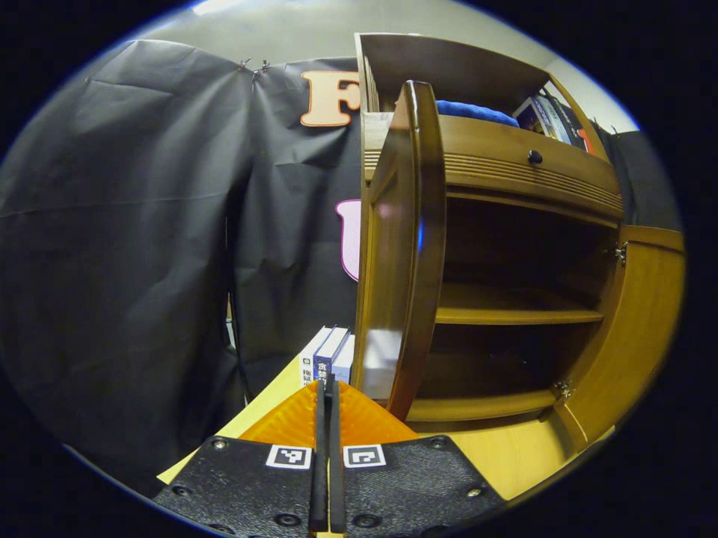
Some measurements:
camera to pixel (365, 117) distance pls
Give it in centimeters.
31.2 cm

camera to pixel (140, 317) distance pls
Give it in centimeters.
35.0 cm

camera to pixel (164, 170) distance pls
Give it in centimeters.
36.5 cm

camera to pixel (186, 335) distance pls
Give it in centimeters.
47.8 cm

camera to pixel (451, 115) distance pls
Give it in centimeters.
31.1 cm

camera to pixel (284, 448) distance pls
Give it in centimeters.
6.2 cm

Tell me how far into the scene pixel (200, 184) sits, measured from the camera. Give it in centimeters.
45.9 cm

